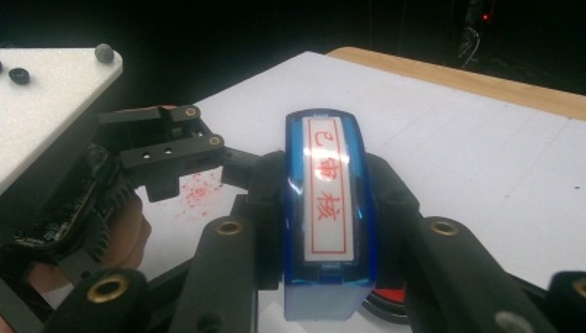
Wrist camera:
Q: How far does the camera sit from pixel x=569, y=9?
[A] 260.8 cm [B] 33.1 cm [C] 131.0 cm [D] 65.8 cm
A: C
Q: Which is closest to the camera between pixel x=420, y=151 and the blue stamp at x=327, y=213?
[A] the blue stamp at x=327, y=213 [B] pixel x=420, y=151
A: A
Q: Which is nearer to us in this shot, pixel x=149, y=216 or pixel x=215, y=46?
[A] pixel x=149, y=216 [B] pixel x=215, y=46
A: A
